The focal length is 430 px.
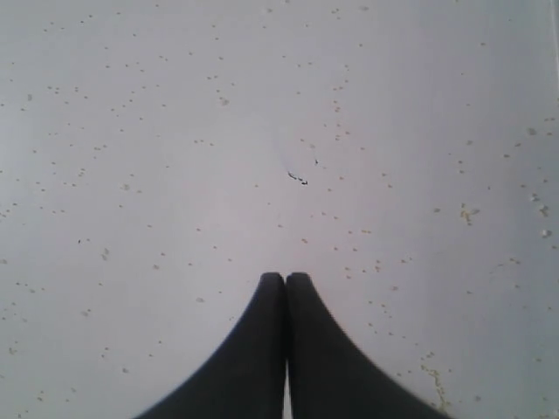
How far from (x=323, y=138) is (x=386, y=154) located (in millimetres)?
42

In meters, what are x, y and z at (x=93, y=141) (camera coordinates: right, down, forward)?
(-0.137, -0.036, 0.321)

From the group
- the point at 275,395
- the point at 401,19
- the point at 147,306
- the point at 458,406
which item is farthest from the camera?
the point at 147,306

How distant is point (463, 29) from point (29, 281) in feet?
1.138

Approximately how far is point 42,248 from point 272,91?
20.6cm

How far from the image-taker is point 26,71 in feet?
1.114

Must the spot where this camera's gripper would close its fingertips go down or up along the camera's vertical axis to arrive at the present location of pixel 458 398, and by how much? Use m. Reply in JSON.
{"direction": "down", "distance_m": 0.089}

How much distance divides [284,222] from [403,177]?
8.1cm

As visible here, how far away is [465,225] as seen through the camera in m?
0.259

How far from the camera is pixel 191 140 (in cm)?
30.4

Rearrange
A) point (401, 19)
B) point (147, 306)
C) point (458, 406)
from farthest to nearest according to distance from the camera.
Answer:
point (147, 306) → point (401, 19) → point (458, 406)

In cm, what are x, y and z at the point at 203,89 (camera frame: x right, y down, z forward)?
(-5.3, -7.1, 30.5)

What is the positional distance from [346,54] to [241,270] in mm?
159

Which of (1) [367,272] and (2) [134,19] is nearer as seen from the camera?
(1) [367,272]

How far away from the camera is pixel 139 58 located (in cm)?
31.8

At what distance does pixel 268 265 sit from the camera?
0.283 meters

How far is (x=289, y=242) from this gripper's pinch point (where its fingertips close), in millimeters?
162

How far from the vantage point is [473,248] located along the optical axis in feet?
0.842

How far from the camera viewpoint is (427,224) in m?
0.263

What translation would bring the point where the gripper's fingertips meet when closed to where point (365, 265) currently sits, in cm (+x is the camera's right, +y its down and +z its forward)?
(5.3, 1.5, 15.0)

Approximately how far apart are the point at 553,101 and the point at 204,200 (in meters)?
0.224

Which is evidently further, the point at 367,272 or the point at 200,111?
the point at 200,111

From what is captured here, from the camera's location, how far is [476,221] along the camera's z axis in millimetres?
258

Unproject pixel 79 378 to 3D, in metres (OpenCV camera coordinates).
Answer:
(-0.140, 0.133, 0.307)

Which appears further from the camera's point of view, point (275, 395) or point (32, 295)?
point (32, 295)

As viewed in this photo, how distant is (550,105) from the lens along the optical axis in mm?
254

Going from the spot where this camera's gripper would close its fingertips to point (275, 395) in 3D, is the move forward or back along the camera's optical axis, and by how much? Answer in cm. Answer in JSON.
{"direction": "back", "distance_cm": 5.4}
